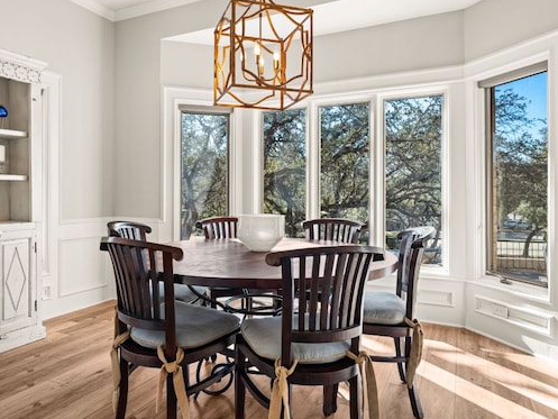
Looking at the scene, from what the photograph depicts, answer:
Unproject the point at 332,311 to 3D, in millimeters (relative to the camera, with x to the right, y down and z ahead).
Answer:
(221, 422, 1807)

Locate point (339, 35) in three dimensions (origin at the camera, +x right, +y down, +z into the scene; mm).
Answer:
(597, -1724, 4254)

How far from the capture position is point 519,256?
356 centimetres

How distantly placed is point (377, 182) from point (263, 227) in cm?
202

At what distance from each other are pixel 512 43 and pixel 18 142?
13.1 ft

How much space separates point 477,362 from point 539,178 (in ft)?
4.79

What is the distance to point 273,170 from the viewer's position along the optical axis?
4.70m

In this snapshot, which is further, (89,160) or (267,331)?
(89,160)

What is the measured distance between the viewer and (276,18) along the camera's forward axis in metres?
4.01

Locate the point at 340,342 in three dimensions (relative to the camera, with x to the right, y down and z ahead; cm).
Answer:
(26, 57, 189)

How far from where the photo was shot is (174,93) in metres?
4.47

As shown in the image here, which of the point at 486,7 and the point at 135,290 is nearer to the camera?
the point at 135,290

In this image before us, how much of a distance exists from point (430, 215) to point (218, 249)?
229cm

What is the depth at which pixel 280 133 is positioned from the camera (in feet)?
15.3

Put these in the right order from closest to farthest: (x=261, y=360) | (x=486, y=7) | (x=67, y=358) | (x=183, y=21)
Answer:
(x=261, y=360), (x=67, y=358), (x=486, y=7), (x=183, y=21)

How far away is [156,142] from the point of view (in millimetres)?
4459

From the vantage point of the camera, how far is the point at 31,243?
130 inches

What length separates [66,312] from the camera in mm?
4120

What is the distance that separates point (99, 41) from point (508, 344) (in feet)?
15.6

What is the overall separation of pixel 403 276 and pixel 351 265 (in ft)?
3.10

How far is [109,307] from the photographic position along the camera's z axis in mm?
4339

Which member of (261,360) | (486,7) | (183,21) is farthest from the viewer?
(183,21)

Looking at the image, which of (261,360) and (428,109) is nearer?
(261,360)
